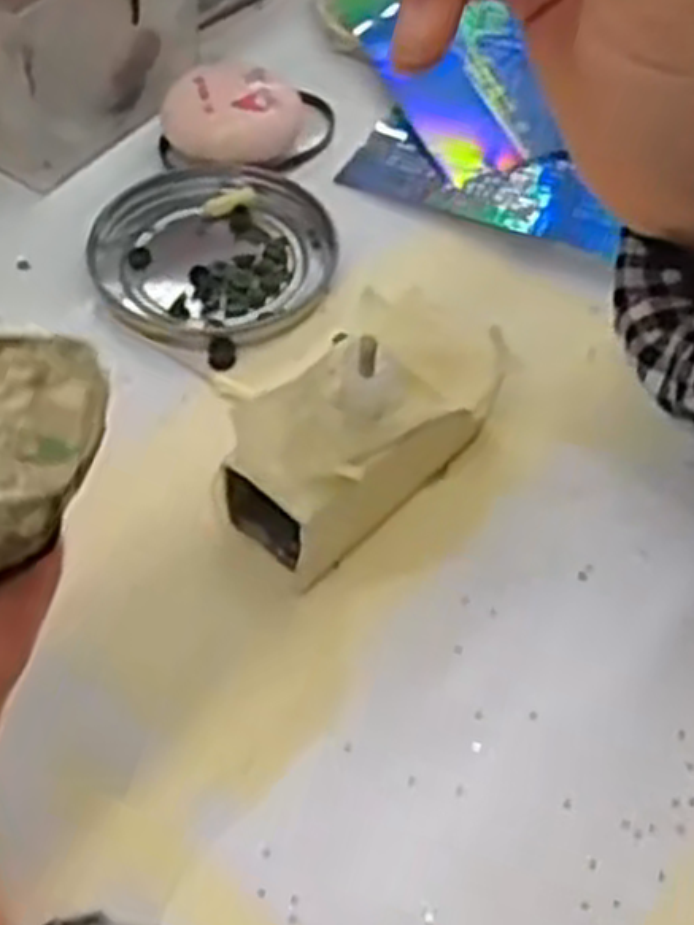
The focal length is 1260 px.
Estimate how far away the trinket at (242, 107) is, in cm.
44.6
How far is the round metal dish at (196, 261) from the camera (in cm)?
41.4
